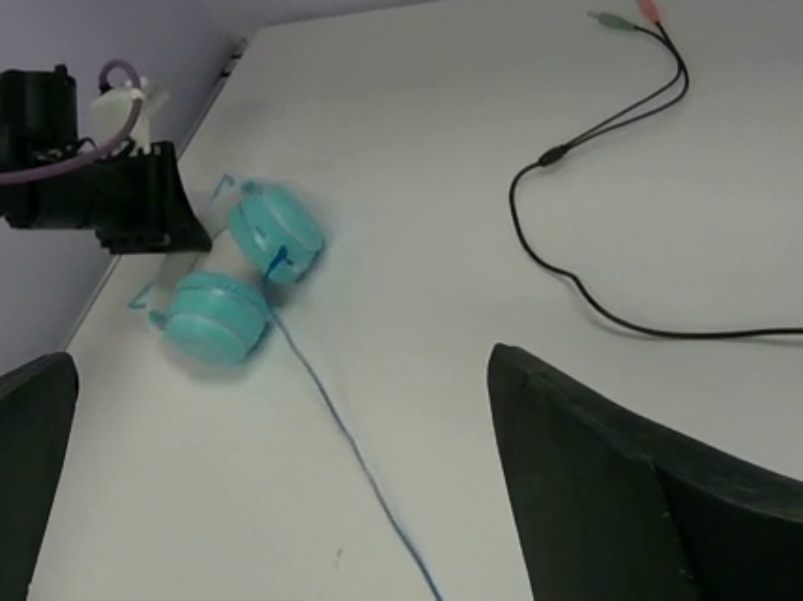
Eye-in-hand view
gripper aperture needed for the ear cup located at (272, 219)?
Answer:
~7.9 cm.
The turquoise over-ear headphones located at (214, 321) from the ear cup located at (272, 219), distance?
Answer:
~9.4 cm.
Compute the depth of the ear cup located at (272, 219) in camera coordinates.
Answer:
~59.9 cm.
